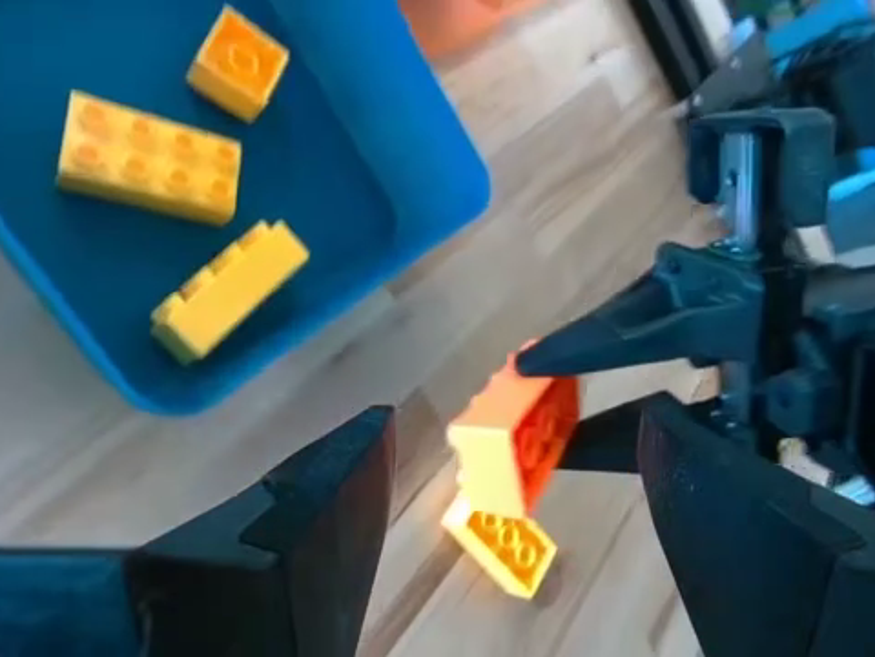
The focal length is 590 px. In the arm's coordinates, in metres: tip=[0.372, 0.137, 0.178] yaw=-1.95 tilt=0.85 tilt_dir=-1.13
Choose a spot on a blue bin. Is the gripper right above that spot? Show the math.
Blue bin: at (363, 163)
Spot straight below the gripper: (229, 460)
Error right in the picture ≈ 0.054 m
Error up in the picture ≈ 0.159 m
Picture right, in the arm's axes = (cos(yaw), sin(yaw)) = (cos(-1.95), sin(-1.95)) = (-0.370, -0.929)
Picture up, in the arm's axes = (-sin(yaw), cos(yaw)) = (0.929, -0.370)
Move = error right × picture right + error up × picture up = 0.054 × (-0.370, -0.929) + 0.159 × (0.929, -0.370) = (0.128, -0.109) m
Goal = tip + move = (0.372, 0.137) + (0.128, -0.109) = (0.500, 0.028) m
Distance to move = √(0.128² + (-0.109)²) = 0.168 m
Lined up (within 0.02 m)? 0.168 ≥ 0.02, so no
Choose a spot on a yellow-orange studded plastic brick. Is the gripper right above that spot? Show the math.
Yellow-orange studded plastic brick: at (139, 161)
Spot straight below the gripper: (229, 460)
Error right in the picture ≈ -0.053 m
Error up in the picture ≈ 0.112 m
Picture right, in the arm's axes = (cos(yaw), sin(yaw)) = (cos(-1.95), sin(-1.95)) = (-0.370, -0.929)
Picture up, in the arm's axes = (-sin(yaw), cos(yaw)) = (0.929, -0.370)
Move = error right × picture right + error up × picture up = -0.053 × (-0.370, -0.929) + 0.112 × (0.929, -0.370) = (0.124, 0.008) m
Goal = tip + move = (0.372, 0.137) + (0.124, 0.008) = (0.496, 0.145) m
Distance to move = √(0.124² + 0.008²) = 0.124 m
Lined up (within 0.02 m)? 0.124 ≥ 0.02, so no
